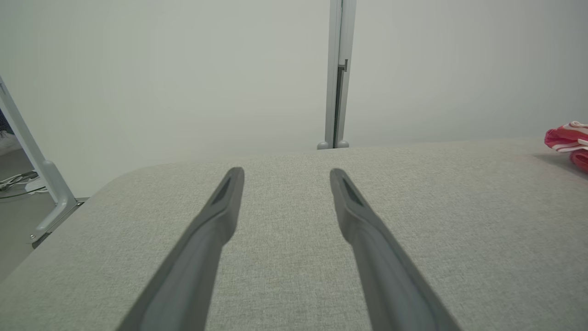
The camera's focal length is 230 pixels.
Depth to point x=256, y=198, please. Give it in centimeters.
Around 32.3 centimeters.
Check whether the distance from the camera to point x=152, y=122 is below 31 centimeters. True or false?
False
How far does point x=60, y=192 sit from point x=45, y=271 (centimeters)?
I get 83.1 centimeters.
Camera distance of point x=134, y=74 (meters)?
I'd estimate 0.660 meters.
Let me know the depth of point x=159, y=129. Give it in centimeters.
74.6 centimeters or so.
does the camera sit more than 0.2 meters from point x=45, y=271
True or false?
True
